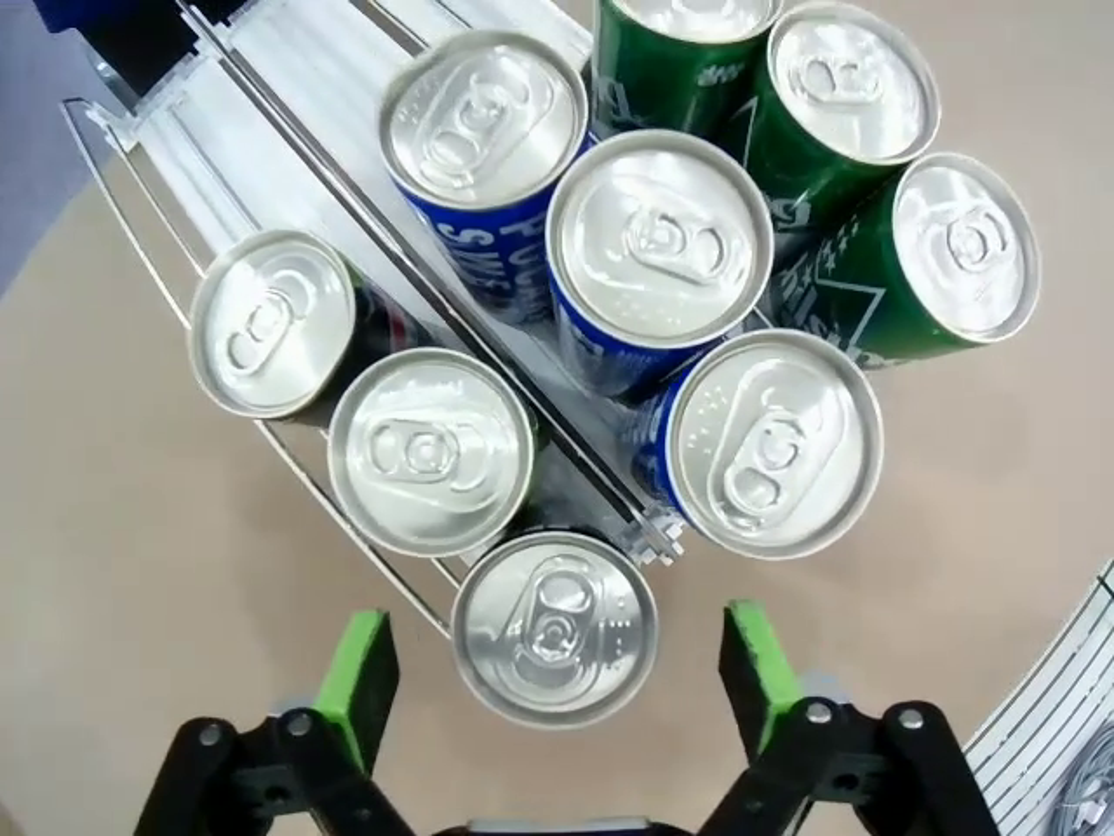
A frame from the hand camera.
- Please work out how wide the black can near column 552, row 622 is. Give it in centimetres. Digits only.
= 5.2
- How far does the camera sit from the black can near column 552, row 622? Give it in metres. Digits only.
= 0.152
